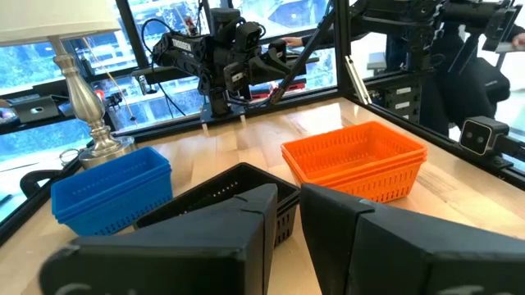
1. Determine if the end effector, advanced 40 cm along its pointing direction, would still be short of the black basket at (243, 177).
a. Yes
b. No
b
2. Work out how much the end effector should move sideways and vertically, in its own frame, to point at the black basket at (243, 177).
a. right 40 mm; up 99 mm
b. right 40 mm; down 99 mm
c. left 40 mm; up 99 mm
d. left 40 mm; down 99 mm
d
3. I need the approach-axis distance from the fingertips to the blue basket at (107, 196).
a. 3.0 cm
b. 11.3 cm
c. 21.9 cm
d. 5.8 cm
c
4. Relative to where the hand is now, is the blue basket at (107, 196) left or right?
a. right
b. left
b
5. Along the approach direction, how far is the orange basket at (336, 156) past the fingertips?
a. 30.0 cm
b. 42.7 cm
a
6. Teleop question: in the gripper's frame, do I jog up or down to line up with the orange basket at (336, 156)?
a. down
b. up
a
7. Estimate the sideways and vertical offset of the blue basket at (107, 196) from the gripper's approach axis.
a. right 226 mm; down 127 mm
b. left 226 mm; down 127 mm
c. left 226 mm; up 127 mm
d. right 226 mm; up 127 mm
b
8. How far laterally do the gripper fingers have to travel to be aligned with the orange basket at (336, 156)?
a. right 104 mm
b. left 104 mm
a
